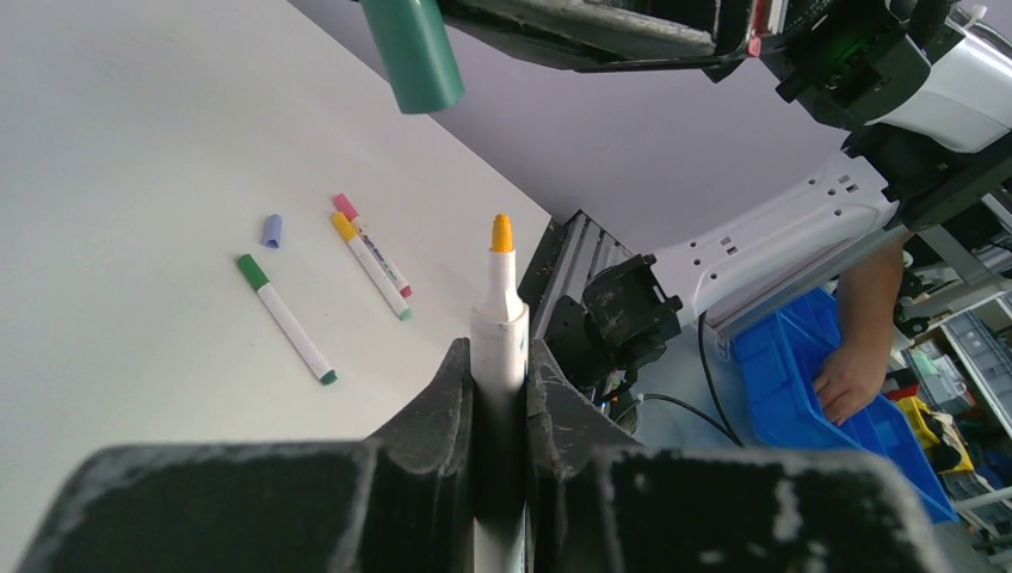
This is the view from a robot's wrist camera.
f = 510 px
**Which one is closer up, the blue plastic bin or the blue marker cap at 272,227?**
The blue marker cap

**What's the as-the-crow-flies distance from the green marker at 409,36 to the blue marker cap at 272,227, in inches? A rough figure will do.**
~16 inches

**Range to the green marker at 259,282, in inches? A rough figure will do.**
~16 inches

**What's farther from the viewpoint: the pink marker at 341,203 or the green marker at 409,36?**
The pink marker

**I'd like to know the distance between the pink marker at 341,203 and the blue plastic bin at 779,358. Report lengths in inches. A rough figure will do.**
~24 inches

